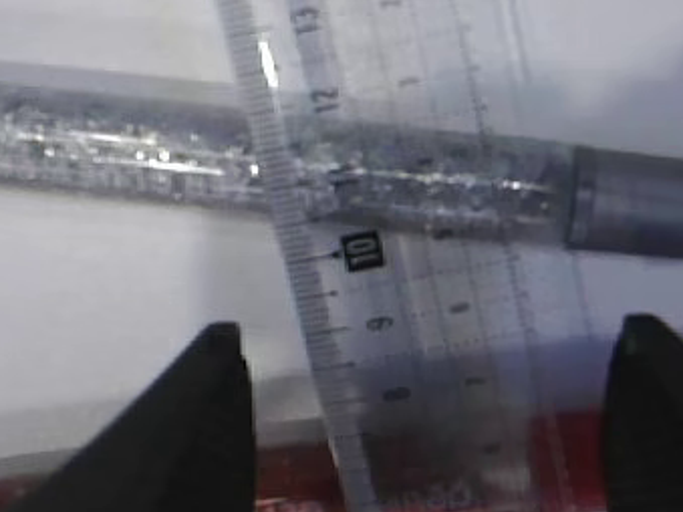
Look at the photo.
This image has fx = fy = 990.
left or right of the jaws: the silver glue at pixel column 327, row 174 Left
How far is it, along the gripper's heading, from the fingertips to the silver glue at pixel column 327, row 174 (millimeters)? Approximately 14 millimeters
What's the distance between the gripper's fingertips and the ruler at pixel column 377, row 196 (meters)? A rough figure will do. Approximately 0.02 meters
